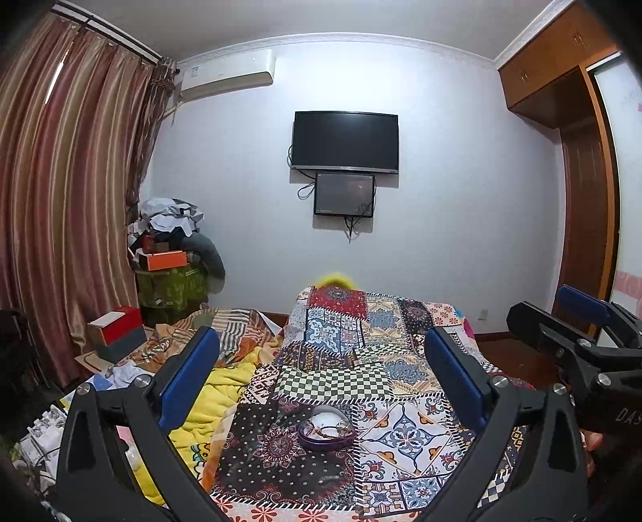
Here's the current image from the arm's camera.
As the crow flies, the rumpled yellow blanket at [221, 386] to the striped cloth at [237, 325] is 0.6 m.
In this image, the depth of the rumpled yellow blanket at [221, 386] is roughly 0.5 m.
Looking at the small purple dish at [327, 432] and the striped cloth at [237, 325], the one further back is the striped cloth.
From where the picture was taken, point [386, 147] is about 1.5 m away.
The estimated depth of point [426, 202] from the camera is 1.6 m.
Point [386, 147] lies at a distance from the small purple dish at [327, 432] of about 1.6 m.
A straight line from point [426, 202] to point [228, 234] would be 1.5 m long.
